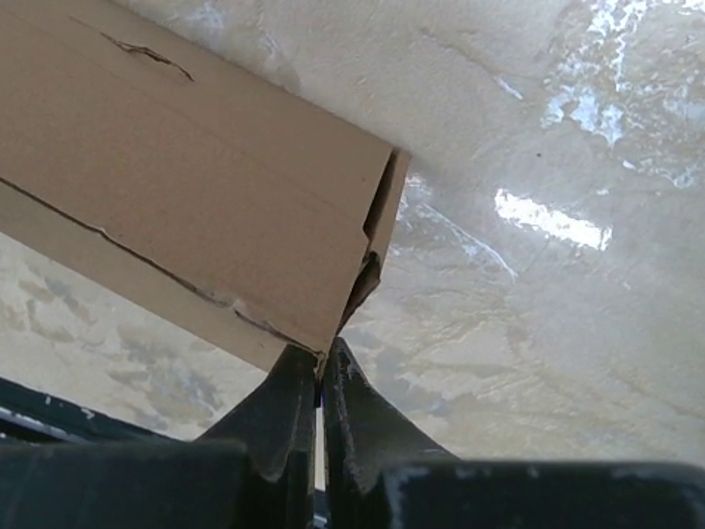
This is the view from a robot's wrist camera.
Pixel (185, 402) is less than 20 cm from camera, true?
no
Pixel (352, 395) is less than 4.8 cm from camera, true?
no
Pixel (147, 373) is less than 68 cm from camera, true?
yes
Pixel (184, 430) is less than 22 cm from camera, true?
no
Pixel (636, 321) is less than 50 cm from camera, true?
yes
